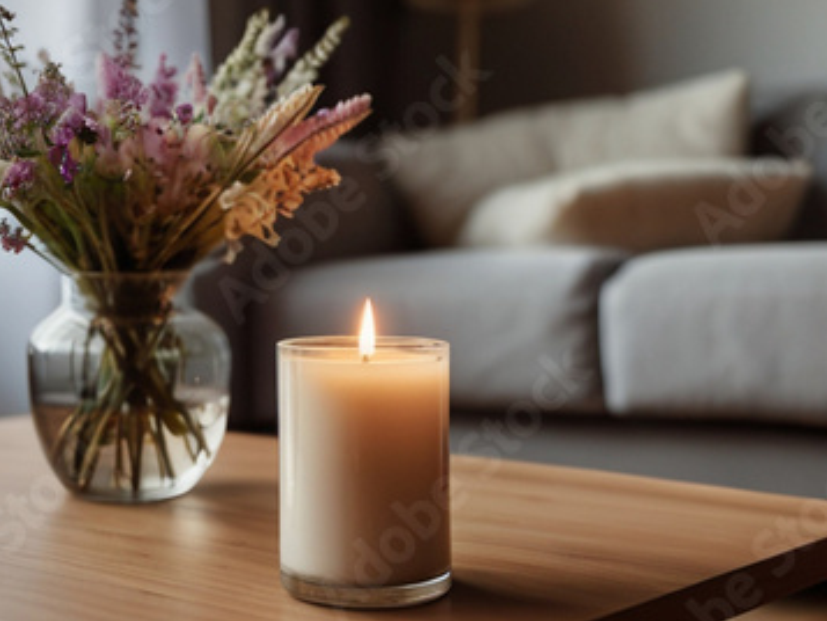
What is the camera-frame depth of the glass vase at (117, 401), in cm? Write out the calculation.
Opposite edges: (129, 275), (129, 502)
Physical span across the line of sight ≈ 16.1 cm
Apparent span = 502 - 275 = 227 px
Focal length ≈ 1330 px
Depth = focal length * physical span / apparent span = 1330 * 16.1 / 227 = 94.3 cm
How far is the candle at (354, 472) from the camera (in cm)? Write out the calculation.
Opposite edges: (367, 301), (371, 608)
Physical span across the line of sight ≈ 15.5 cm
Apparent span = sqrt((371 - 367)^2 + (608 - 301)^2) = 307 px
Depth = focal length * physical span / apparent span = 1330 * 15.5 / 307 = 67.1 cm
